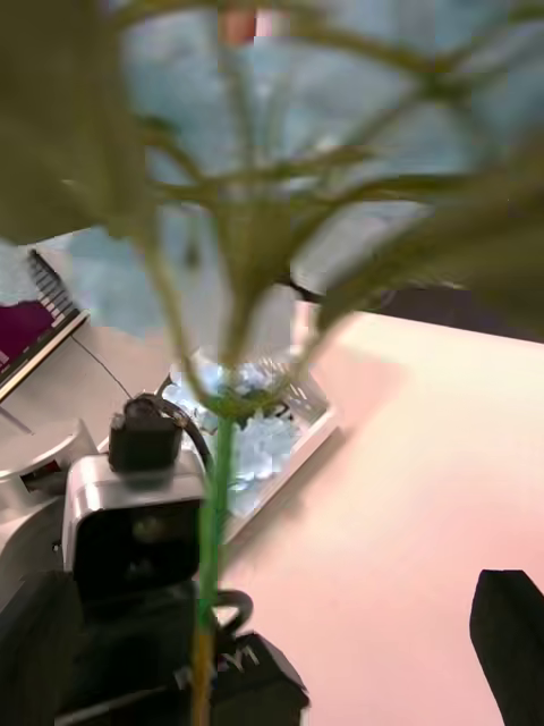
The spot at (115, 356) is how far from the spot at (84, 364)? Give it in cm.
15.0cm
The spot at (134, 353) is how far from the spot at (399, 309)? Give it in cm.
176.0cm
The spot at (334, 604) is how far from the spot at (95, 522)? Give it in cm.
36.3cm
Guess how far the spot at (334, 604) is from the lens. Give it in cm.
41.5cm
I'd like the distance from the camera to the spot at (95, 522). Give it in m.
0.122m
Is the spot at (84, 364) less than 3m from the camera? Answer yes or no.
Yes
